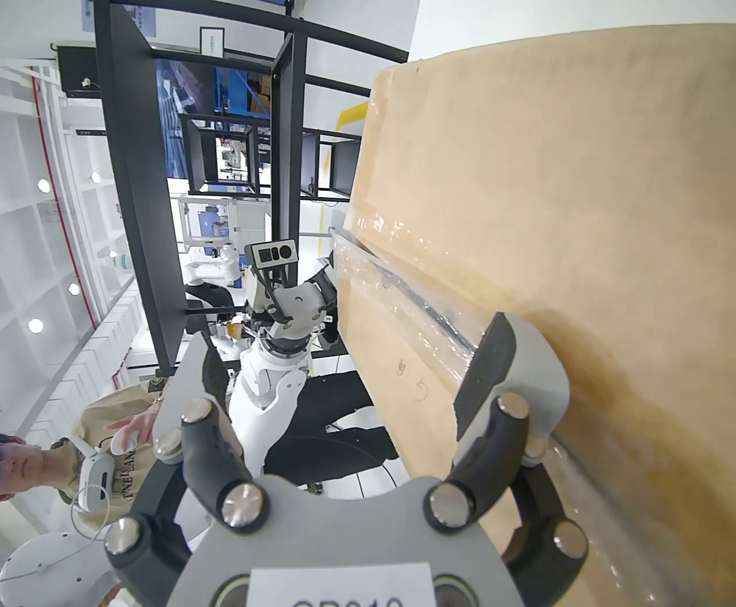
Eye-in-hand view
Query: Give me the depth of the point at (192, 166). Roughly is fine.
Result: 125cm
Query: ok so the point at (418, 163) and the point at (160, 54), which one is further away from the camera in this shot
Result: the point at (160, 54)
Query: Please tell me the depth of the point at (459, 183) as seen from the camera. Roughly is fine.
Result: 13cm
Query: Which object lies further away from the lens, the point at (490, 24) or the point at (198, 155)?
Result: the point at (198, 155)
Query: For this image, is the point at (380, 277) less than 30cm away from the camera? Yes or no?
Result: yes
